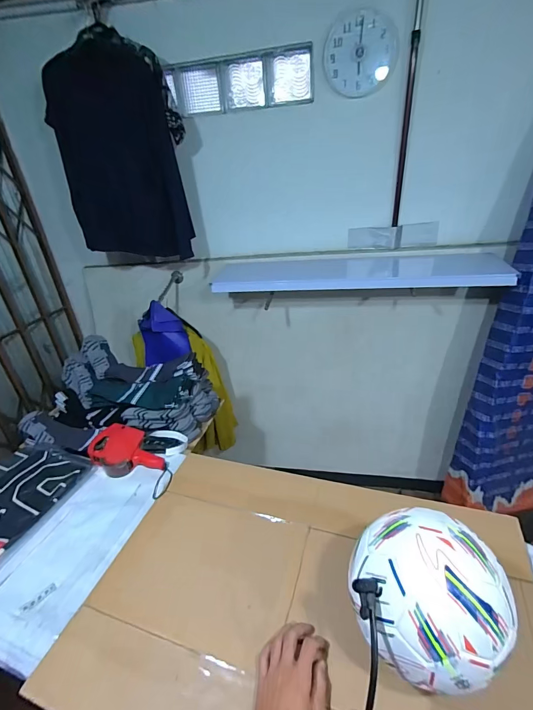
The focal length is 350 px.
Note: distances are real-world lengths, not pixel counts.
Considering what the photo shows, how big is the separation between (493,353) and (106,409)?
146.3 centimetres

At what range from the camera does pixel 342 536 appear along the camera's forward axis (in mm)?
683

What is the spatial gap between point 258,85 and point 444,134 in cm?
76.5

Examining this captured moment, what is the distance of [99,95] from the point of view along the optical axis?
3.960 feet

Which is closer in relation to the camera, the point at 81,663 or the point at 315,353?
the point at 81,663

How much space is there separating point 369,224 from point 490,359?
763 millimetres

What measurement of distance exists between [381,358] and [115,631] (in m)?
1.501

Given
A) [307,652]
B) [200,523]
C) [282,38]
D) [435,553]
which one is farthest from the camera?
[282,38]

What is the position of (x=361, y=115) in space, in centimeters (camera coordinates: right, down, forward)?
(37.4, -94.5, 137.3)

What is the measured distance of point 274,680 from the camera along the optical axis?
0.487m

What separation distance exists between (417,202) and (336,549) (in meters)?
1.385

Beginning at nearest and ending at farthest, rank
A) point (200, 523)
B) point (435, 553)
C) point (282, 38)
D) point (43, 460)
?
point (435, 553)
point (200, 523)
point (43, 460)
point (282, 38)

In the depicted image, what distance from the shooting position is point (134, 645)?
1.852 ft

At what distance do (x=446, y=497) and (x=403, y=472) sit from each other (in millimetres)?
244

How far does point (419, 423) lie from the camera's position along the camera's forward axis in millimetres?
1749

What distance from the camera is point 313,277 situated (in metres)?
1.733

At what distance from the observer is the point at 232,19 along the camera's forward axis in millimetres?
1335

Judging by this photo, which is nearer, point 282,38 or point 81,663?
point 81,663

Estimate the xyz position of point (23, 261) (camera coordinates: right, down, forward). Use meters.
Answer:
(-1.287, -0.494, 1.846)

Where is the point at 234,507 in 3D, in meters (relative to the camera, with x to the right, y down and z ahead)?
(-0.070, 0.337, 0.769)

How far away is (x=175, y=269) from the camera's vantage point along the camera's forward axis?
1.847 m

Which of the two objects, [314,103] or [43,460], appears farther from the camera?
[314,103]

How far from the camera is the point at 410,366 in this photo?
1.713 meters
